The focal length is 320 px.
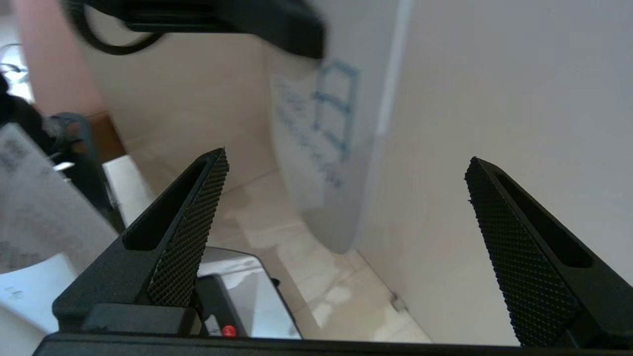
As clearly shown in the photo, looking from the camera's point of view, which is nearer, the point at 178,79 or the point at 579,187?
the point at 579,187

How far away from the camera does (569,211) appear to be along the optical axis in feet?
1.084

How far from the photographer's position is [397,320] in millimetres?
846

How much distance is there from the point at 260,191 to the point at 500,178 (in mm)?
1020

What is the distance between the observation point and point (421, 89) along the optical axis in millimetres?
426

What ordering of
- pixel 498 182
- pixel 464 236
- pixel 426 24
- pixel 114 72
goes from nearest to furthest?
pixel 498 182 → pixel 426 24 → pixel 464 236 → pixel 114 72

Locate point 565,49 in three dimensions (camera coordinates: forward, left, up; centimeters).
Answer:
(26.3, -21.6, 11.3)

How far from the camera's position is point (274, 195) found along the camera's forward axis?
1.082m

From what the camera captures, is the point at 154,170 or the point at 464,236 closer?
the point at 464,236

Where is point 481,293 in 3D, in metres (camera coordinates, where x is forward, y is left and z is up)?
(0.534, -0.288, -0.192)

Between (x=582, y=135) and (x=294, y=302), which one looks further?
(x=294, y=302)

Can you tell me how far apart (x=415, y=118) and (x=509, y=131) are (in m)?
0.141

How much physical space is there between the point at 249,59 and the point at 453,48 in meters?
0.575

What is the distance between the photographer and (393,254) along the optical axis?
2.471 ft

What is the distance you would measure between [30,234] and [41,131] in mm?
288

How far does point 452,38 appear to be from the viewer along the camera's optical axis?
349mm

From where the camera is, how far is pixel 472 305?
22.78 inches

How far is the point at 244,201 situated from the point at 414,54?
2.618 feet

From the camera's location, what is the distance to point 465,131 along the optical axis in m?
0.396

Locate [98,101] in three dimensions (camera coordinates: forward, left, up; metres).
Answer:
(0.714, 0.488, 0.183)

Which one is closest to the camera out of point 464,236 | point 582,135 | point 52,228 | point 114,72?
point 52,228

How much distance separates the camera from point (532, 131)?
323 mm
